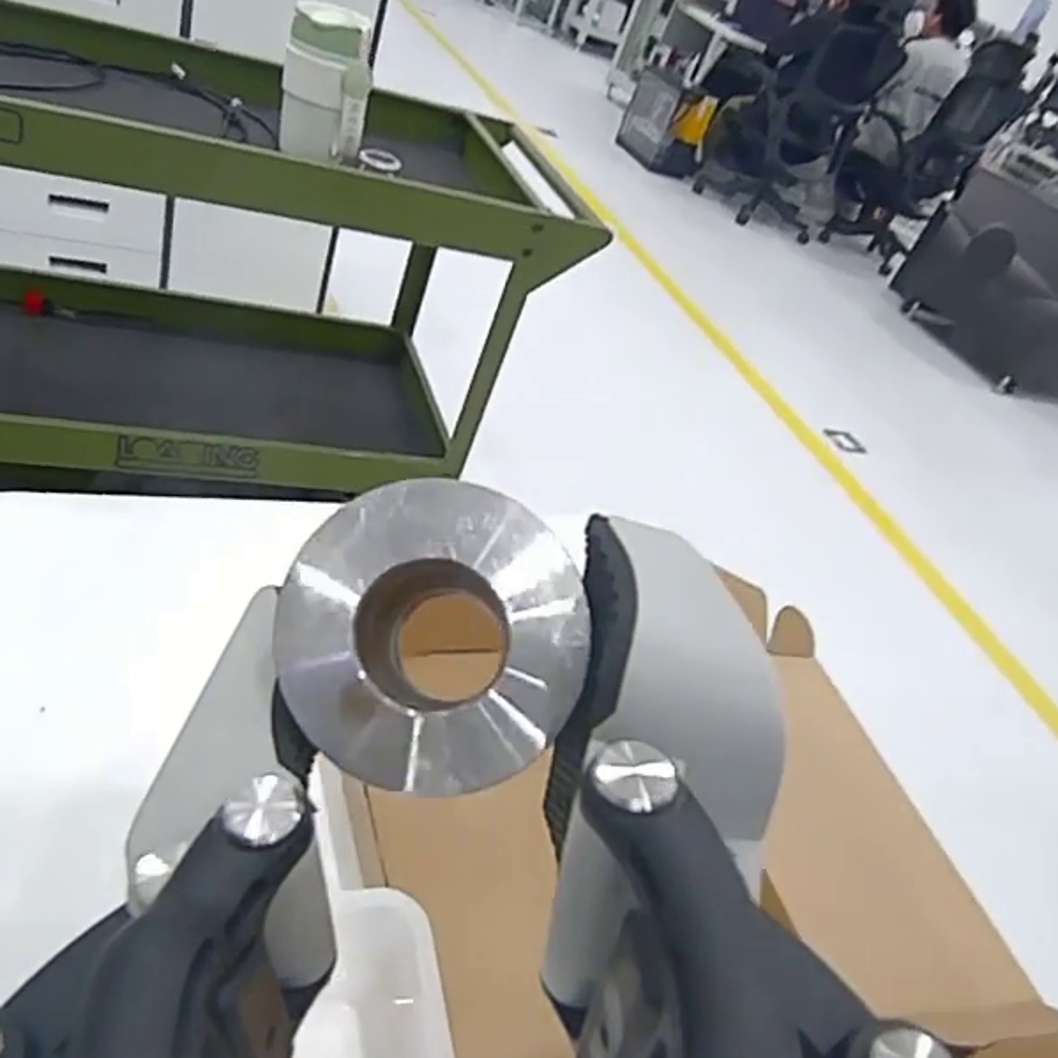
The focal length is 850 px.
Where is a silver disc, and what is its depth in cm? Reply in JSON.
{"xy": [400, 548], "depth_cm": 10.8}
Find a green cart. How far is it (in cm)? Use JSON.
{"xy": [30, 378], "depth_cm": 99.0}
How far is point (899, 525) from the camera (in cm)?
225.2
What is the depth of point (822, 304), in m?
3.46
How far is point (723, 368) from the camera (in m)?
2.64
